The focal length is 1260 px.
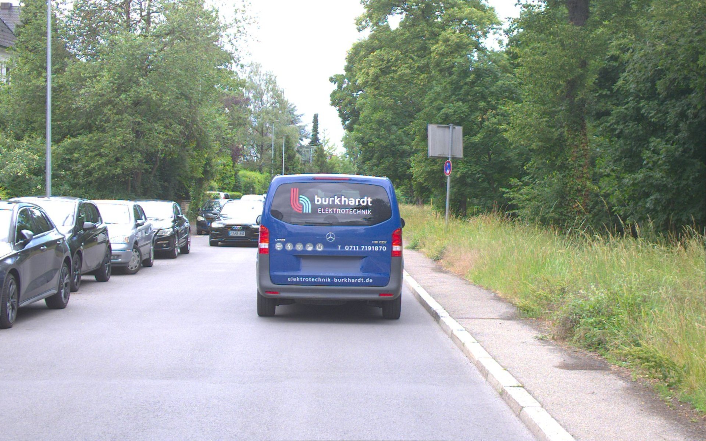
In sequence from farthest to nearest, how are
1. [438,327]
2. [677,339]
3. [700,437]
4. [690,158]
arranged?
[690,158], [438,327], [677,339], [700,437]

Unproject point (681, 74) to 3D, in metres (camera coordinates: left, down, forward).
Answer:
(-8.81, -3.74, 33.53)

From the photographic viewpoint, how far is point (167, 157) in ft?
182

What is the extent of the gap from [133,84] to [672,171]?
78.7 ft

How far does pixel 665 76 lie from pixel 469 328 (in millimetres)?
25679

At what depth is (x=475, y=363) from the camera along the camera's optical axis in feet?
39.9

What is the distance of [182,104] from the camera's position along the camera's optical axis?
2006 inches

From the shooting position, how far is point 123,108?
48.7 m

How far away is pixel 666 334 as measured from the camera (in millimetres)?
9719

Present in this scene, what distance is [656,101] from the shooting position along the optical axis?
3831 cm

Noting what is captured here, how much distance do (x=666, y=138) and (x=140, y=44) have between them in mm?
21718

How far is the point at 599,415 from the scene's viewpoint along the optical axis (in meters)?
8.77

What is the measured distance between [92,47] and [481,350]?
138 feet

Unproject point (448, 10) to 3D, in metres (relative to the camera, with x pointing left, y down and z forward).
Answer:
(-4.49, -9.41, 58.07)

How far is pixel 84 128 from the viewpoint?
5182 cm

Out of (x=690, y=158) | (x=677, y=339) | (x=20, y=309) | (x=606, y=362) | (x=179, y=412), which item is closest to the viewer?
(x=179, y=412)

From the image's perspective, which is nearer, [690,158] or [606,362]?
[606,362]

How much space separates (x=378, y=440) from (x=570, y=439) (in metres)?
1.24

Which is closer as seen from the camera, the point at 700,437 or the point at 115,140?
the point at 700,437

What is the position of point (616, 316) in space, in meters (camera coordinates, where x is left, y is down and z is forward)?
(-2.62, 0.99, 12.43)

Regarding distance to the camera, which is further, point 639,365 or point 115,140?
point 115,140

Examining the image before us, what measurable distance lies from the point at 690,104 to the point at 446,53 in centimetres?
2116

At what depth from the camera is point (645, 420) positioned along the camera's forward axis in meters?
8.56
